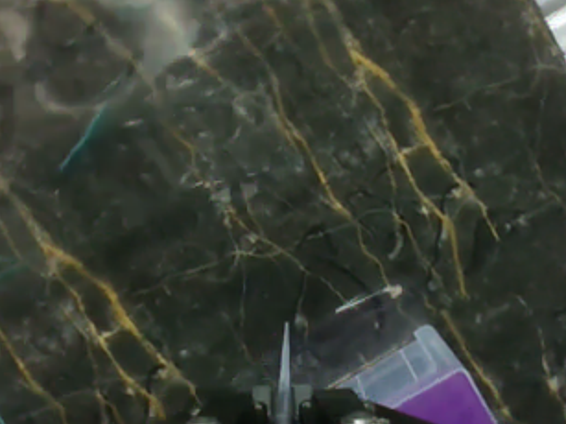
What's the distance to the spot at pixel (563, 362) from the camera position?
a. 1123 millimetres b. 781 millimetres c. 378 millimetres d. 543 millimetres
c.
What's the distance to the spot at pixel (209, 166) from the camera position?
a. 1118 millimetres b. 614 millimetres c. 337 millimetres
c.
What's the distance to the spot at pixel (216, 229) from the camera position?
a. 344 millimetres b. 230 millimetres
a.
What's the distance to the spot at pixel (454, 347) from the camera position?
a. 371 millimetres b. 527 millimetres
a.
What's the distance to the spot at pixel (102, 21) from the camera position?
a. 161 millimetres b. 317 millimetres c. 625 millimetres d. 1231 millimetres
b.
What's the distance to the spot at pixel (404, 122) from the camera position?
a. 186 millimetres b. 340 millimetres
b.
